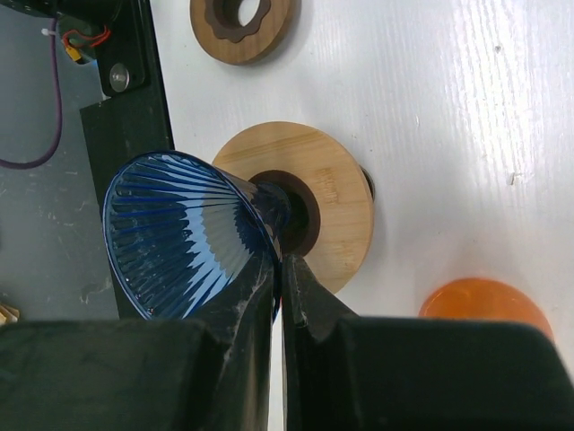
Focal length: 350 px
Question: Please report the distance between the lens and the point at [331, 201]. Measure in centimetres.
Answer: Approximately 20.9 cm

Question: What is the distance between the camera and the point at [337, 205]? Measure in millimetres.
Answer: Approximately 208 mm

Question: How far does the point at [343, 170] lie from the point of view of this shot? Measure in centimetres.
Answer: Approximately 20.3 cm

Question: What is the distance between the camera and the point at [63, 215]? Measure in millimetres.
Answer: Approximately 481 mm

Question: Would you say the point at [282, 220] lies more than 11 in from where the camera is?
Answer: No

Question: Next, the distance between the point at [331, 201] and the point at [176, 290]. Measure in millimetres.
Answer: Approximately 100 mm

